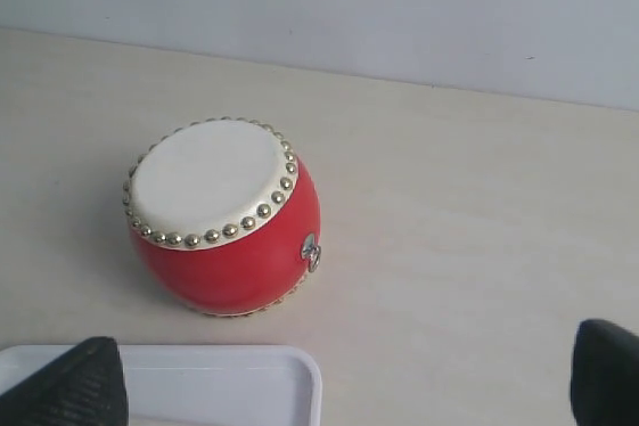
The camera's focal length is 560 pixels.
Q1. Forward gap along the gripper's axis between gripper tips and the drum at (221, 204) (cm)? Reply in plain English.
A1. In the gripper's forward direction, the gap from the tips to the drum at (221, 204) measures 24.7 centimetres.

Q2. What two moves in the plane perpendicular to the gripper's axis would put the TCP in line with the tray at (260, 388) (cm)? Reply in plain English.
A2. The sideways and vertical offset from the gripper's axis to the tray at (260, 388) is 5.3 centimetres to the left and 17.9 centimetres down.

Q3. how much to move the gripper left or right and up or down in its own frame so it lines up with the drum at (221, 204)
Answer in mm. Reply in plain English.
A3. The alignment correction needed for the drum at (221, 204) in the tool frame is 75 millimetres to the left and 50 millimetres down.

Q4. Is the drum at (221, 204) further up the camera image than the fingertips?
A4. Yes.

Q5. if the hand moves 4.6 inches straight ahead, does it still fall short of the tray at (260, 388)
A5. yes

